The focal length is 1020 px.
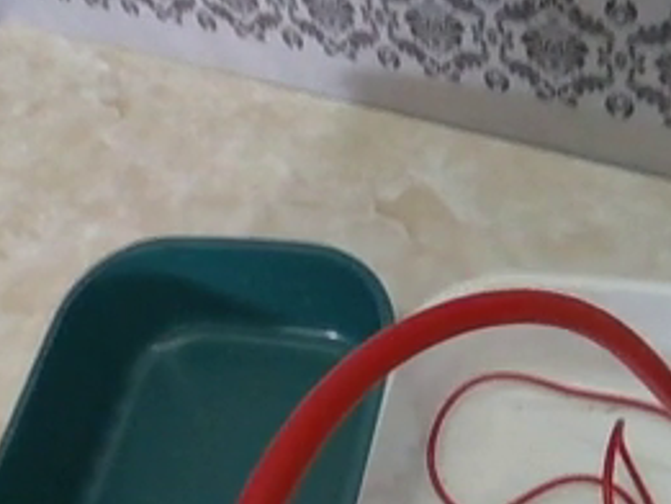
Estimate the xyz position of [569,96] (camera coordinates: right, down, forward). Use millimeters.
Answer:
(107, -72, 508)

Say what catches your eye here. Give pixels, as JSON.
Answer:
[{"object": "red cable", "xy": [340, 381]}]

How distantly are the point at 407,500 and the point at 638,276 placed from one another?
0.15 m

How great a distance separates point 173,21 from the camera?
2.025 feet

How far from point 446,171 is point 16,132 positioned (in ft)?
0.94

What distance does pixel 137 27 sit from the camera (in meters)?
0.64

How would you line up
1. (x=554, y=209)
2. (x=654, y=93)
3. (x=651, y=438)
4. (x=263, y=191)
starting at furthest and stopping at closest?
(x=263, y=191) > (x=554, y=209) > (x=654, y=93) > (x=651, y=438)

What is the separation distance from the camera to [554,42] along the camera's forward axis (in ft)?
1.59

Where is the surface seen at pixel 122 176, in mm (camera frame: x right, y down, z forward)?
(-129, -46, 605)

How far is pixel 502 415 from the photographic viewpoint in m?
0.46

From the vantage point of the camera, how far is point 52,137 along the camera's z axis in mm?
640

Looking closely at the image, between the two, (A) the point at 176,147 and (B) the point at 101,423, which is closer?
(B) the point at 101,423

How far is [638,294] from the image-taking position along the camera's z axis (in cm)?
41.5

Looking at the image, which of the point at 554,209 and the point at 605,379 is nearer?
the point at 605,379

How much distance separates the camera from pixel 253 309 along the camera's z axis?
19.68 inches

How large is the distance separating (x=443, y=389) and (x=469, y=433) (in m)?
0.02

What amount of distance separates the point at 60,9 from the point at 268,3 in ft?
0.61

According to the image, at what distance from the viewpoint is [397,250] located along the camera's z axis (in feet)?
1.74
